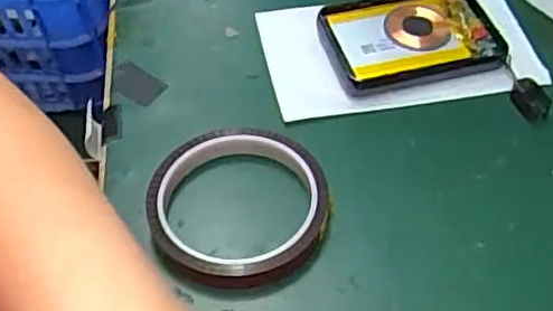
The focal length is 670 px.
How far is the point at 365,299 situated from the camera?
322mm

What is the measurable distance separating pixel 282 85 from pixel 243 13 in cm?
7.2

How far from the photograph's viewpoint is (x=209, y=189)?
0.363 meters

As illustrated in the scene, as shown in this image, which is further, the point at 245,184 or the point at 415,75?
the point at 415,75

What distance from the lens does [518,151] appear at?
1.235 ft

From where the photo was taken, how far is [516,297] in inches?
12.62

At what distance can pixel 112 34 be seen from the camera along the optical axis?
0.448 metres

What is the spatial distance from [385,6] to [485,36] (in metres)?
0.067

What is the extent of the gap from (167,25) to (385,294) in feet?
0.777

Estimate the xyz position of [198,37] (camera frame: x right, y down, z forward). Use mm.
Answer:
(-51, -77, 443)

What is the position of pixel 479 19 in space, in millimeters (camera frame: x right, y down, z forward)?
(134, -90, 440)

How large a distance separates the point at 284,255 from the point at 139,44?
193mm

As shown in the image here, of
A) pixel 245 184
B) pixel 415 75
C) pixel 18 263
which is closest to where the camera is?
pixel 18 263

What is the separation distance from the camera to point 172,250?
32.3 cm

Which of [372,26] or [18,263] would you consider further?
[372,26]

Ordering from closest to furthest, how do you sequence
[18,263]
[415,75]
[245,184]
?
[18,263] → [245,184] → [415,75]

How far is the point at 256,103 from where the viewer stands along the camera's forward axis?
404 mm

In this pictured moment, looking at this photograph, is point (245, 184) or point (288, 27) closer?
point (245, 184)

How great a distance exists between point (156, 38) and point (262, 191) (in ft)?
0.471

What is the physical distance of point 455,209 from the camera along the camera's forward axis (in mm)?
351

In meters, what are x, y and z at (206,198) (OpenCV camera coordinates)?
(-0.038, 0.023, 0.360)

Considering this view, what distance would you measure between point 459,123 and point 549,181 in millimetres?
60

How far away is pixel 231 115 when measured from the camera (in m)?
0.398
